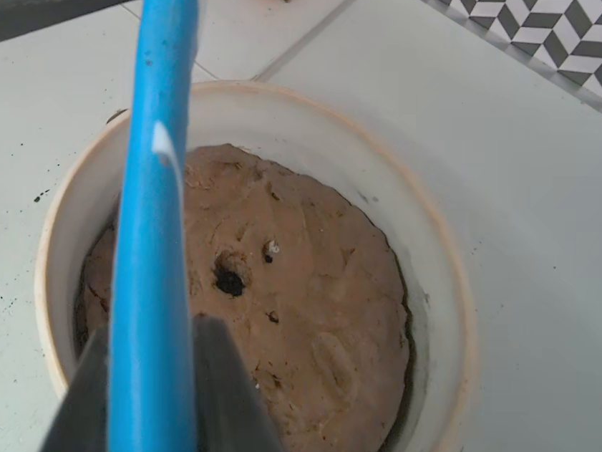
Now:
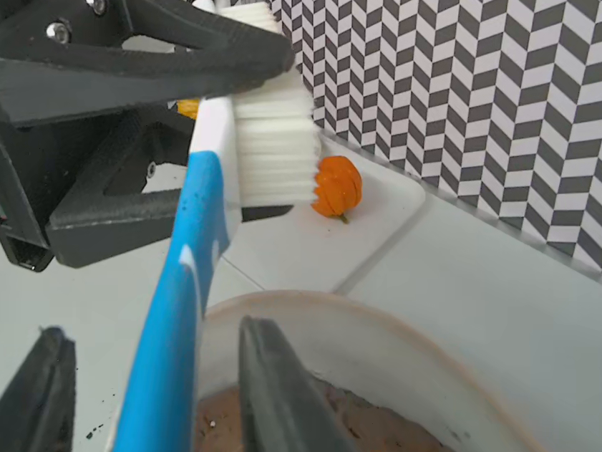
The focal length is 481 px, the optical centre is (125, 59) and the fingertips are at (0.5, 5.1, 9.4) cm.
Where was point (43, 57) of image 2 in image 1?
out of view
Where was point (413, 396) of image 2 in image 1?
[332, 167]
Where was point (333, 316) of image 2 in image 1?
[269, 103]
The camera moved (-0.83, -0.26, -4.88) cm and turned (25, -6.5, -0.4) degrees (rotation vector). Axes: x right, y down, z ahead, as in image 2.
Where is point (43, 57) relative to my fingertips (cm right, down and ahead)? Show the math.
Match in image 1: out of view, so can't triangulate
Depth ≈ 12.4 cm
Right of the camera = (x - centre x) · depth / focal length = (43 - 125) · 12.4 / 481 = -2.1 cm
Down from the camera = (y - centre y) · depth / focal length = (57 - 59) · 12.4 / 481 = -0.1 cm
From the fingertips = (right, down, depth) - fingertips = (-2.1, -0.1, 12.4) - (0.5, 5.1, 9.4) = (-2.6, -5.2, 3.0) cm
If I closed now, would that point be between the fingertips? no
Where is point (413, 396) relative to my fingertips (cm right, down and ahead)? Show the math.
Match in image 1: (332, 167)
Lens distortion: small, but non-square pixels can throw off triangulation
Depth ≈ 26.1 cm
Right of the camera ≈ 15.5 cm
Down from the camera ≈ 17.1 cm
From the fingertips = (right, down, depth) - fingertips = (15.5, 17.1, 26.1) - (0.5, 5.1, 9.4) = (15.0, 12.0, 16.7) cm
If I closed now, would that point be between the fingertips? no
